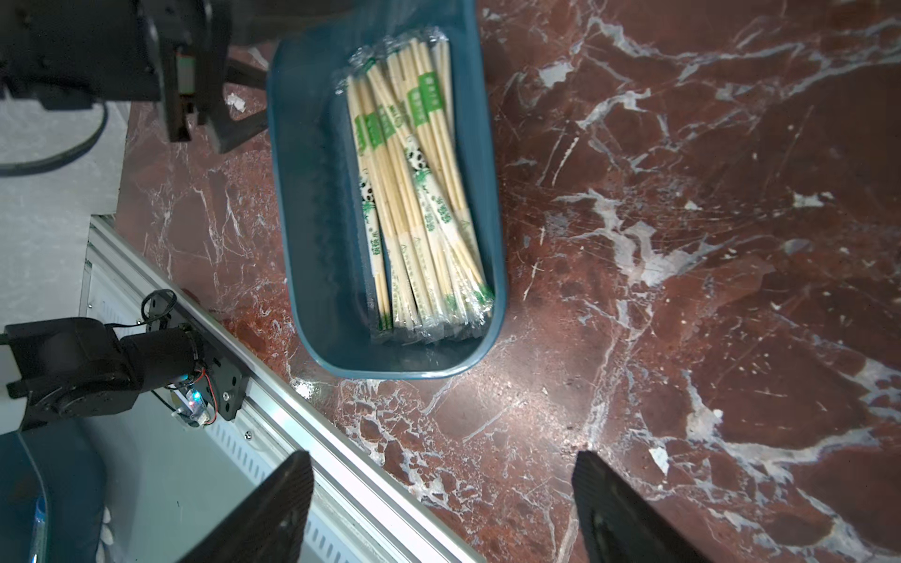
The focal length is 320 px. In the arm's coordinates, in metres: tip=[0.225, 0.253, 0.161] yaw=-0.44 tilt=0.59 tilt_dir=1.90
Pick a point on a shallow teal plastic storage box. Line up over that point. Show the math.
Shallow teal plastic storage box: pixel (314, 161)
Spot straight below the gripper: (531, 345)
Offset right in the picture ~ -0.172 m
Offset up in the picture ~ 0.135 m
Picture right, in the arm's axes = (cos(yaw), sin(yaw)) = (cos(-0.44), sin(-0.44)) = (0.905, -0.426)
Picture up, in the arm's axes = (-sin(yaw), cos(yaw)) = (0.426, 0.905)
Move = offset right * picture right + offset up * picture up = -0.172 * (0.905, -0.426) + 0.135 * (0.426, 0.905) = (-0.098, 0.195) m
Target = tip + move = (0.225, 0.253) + (-0.098, 0.195) = (0.127, 0.448) m
Distance to move = sqrt((-0.098)**2 + 0.195**2) = 0.218 m
Already lined up (within 0.02 m)? 0.218 >= 0.02, so no
